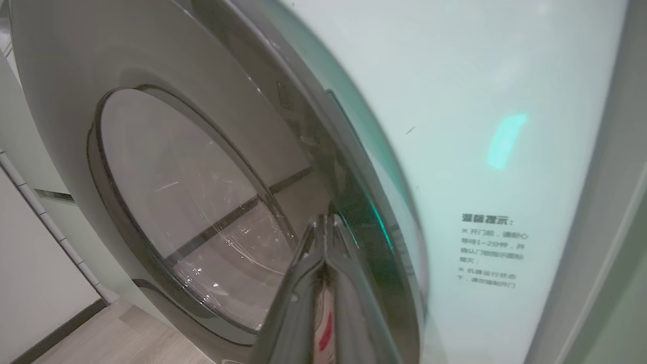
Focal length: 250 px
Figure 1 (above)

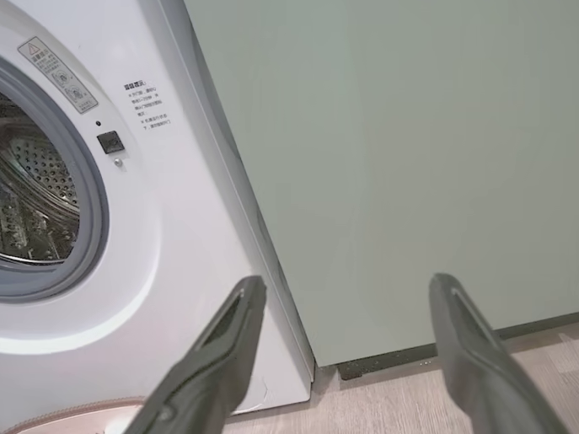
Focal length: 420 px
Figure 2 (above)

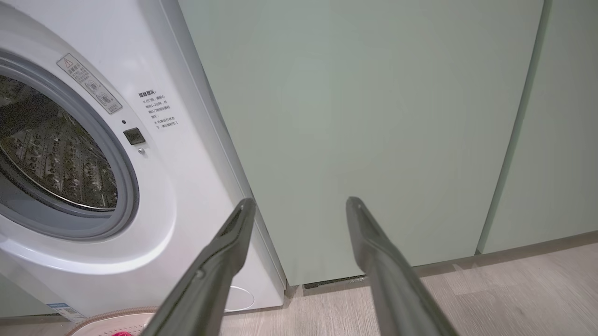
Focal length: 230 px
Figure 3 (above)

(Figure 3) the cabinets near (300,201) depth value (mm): 399
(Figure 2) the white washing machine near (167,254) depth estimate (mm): 551
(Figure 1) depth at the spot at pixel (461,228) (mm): 152
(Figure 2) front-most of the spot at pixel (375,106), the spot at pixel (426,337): spot at pixel (375,106)
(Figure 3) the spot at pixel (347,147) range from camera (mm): 346
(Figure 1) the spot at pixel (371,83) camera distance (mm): 134
